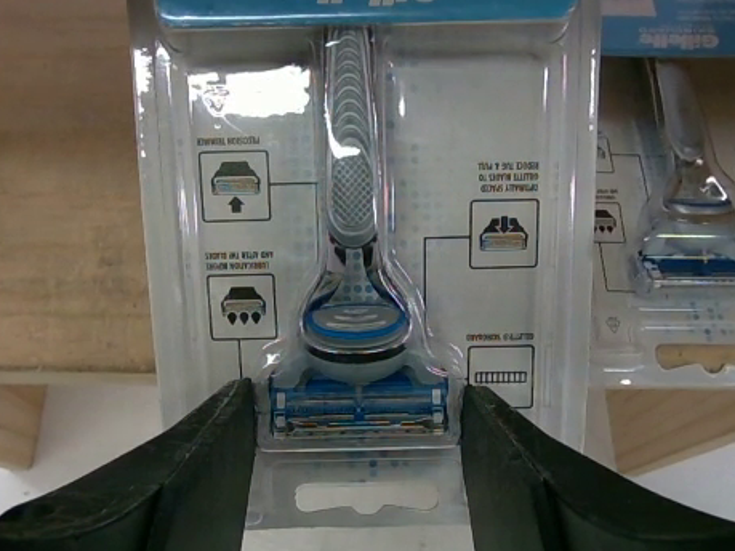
Depth estimate for the point at (724, 433), please.
Answer: Estimated at 286 millimeters.
Say which is more distant from the camera: the point at (234, 490) or the point at (23, 82).
Answer: Farther: the point at (23, 82)
Estimate how far the point at (23, 82) lies from the point at (293, 197) in the physical scene.
Answer: About 166 millimeters.
Of the two, the point at (686, 356) and the point at (162, 281), which is closest to the camera?
Answer: The closer one is the point at (162, 281).
